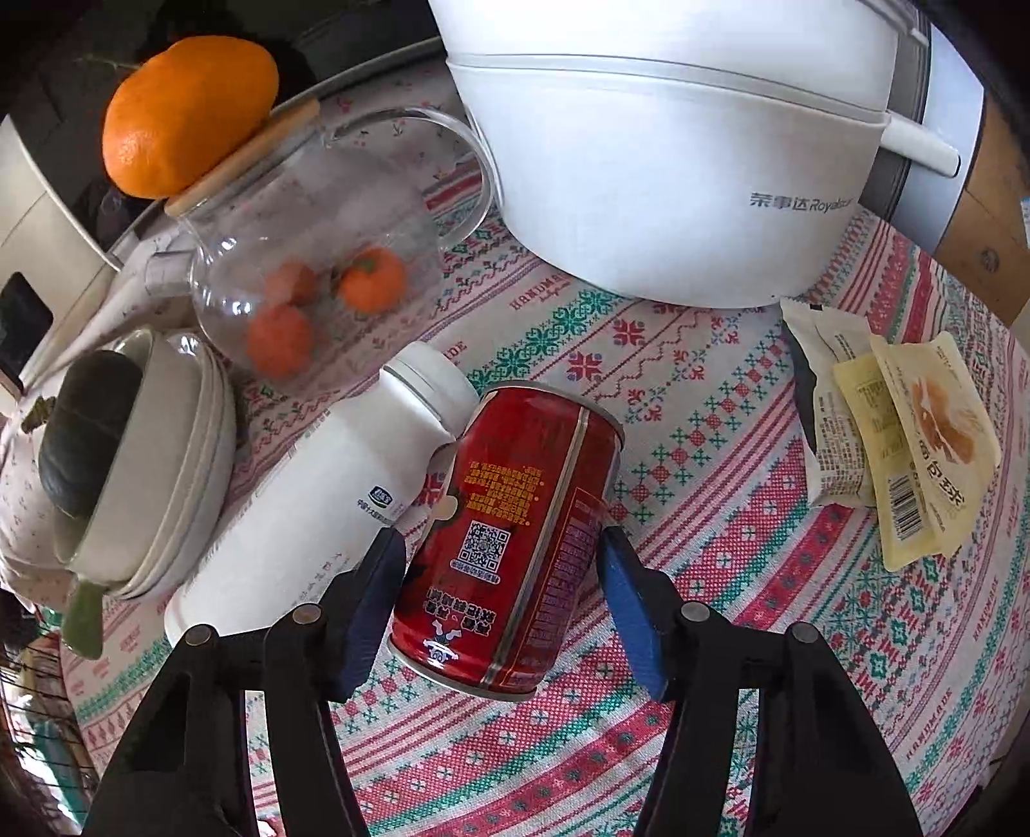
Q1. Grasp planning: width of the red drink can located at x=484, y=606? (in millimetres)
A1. 45 millimetres

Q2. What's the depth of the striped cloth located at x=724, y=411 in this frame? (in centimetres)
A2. 15.0 centimetres

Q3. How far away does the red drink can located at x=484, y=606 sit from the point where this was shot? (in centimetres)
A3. 9.3 centimetres

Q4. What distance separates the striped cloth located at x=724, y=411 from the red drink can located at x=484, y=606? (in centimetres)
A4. 12.4 centimetres

